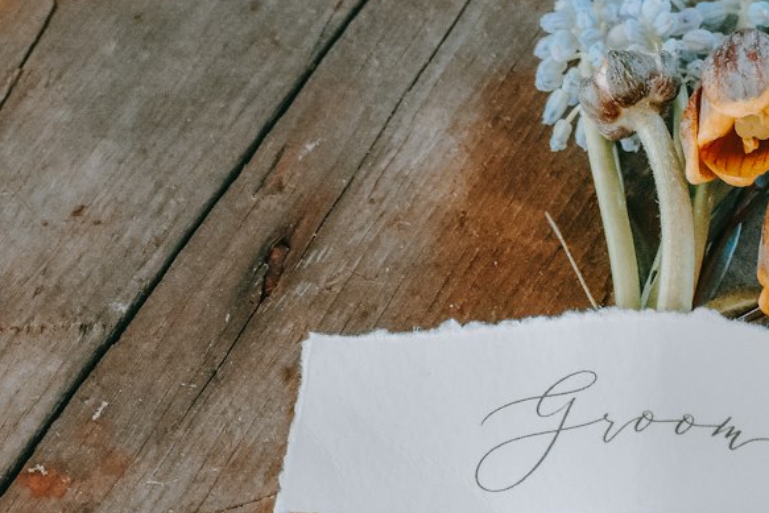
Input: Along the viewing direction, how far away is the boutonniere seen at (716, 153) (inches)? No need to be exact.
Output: ~15 in
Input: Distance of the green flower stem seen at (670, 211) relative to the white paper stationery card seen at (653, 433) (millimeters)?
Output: ~41 mm
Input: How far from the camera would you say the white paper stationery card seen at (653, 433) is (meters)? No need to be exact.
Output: ~0.39 m
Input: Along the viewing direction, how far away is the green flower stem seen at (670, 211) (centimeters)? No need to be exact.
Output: ~38 cm
